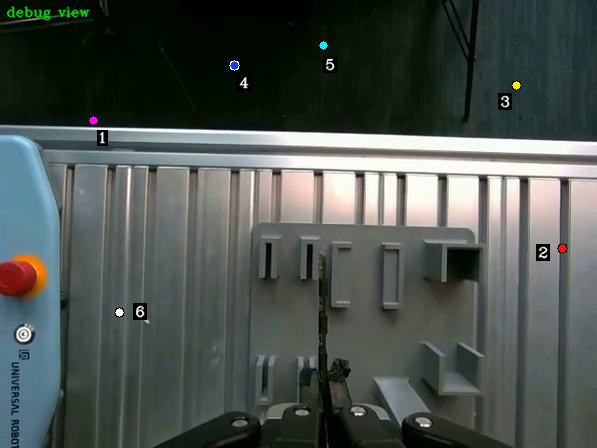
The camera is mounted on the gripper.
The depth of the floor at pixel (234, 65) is one thousand one hundred eighty-nine millimetres.
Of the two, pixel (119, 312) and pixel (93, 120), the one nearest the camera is pixel (119, 312).
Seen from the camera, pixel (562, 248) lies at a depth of three hundred fifty-five millimetres.
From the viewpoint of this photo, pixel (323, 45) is one thousand one hundred ninety millimetres away.
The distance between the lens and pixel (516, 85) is one thousand one hundred eighty-eight millimetres.
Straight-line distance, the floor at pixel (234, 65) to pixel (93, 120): four hundred ninety-one millimetres.
